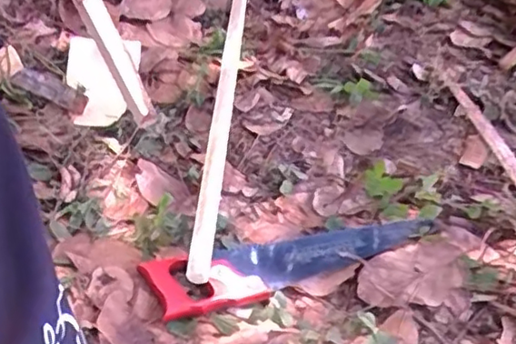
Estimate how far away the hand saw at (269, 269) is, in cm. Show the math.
Edge pixels: (142, 277), (434, 228)
Physical span ≈ 38.7 cm
Span in the image = √((434 − 142)² + (277 − 228)²) = 296 px
Focal length ≈ 630 px
Distance = focal length × physical span ÷ span in the image = 630 × 38.7 ÷ 296 = 82.4 cm
